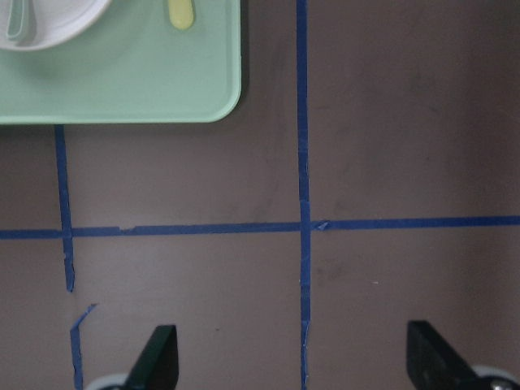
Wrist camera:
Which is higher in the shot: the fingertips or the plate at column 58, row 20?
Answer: the plate at column 58, row 20
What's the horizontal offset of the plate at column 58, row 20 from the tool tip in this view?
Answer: left 0.210 m
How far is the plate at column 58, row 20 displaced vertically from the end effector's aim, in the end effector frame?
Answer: up 0.205 m
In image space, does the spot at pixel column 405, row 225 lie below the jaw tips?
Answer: no
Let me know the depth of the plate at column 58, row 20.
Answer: ~0.362 m
